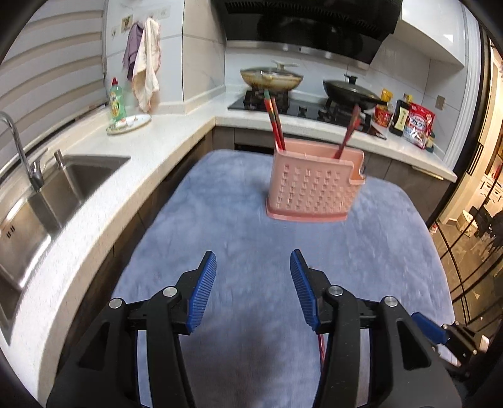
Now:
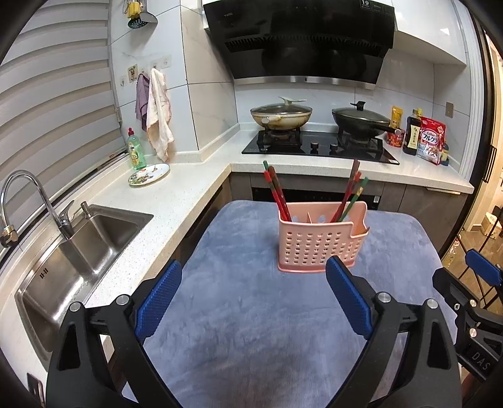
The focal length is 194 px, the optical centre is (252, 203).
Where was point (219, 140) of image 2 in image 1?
[204, 96]
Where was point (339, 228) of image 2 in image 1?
[339, 168]
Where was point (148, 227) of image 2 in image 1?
[124, 169]
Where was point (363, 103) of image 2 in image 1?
[355, 78]
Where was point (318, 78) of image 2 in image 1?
[312, 50]
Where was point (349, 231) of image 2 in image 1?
[348, 173]
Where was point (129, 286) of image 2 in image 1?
[97, 228]
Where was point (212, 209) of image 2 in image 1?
[192, 159]
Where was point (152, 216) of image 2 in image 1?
[128, 158]
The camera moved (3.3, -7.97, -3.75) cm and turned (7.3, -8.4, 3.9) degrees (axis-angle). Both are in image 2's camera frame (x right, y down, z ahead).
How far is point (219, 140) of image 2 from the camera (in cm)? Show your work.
Match in image 1: (204, 96)
Lens distortion: too large to triangulate
Estimated depth ≈ 98.4 cm
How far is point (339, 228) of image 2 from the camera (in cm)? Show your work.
Match in image 1: (339, 168)
Lens distortion: too large to triangulate
Estimated depth ≈ 32.2 cm
